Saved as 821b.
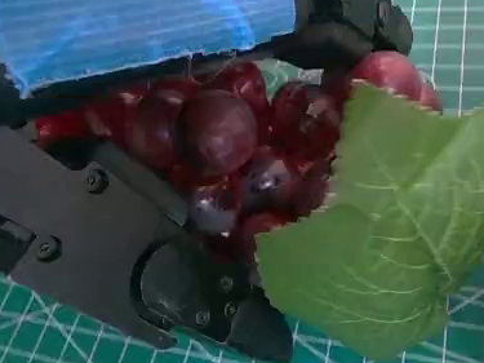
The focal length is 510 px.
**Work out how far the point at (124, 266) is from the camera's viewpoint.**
0.091m

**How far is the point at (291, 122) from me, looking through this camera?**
0.110m

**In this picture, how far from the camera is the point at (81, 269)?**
0.086m

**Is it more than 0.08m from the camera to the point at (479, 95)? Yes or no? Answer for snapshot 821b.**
yes

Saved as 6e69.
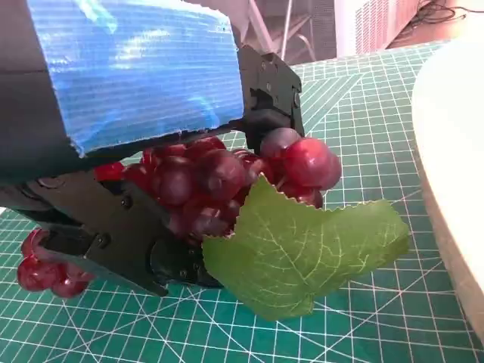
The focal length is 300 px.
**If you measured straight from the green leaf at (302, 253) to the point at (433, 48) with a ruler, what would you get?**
0.271m

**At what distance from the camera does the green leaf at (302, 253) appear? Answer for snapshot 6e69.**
0.084m

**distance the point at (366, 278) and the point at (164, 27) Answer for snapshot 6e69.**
0.118m

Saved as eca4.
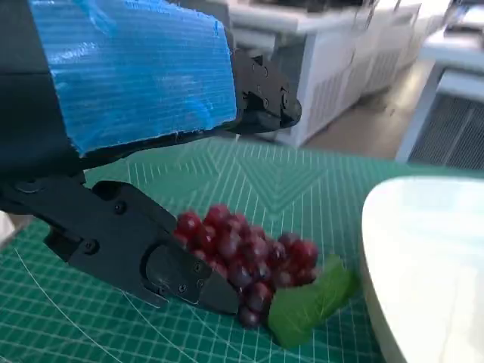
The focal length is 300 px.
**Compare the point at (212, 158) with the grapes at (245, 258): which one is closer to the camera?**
the grapes at (245, 258)

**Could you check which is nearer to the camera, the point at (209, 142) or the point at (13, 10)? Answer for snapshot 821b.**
the point at (13, 10)

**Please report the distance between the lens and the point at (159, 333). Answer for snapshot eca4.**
0.200m

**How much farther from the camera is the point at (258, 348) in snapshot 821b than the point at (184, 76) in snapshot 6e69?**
0.044m

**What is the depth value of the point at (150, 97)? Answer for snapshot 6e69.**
0.062m

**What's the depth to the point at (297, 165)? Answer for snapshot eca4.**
0.383m

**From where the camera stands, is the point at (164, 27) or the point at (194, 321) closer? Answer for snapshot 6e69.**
the point at (164, 27)

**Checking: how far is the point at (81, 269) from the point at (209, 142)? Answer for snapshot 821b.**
0.032m

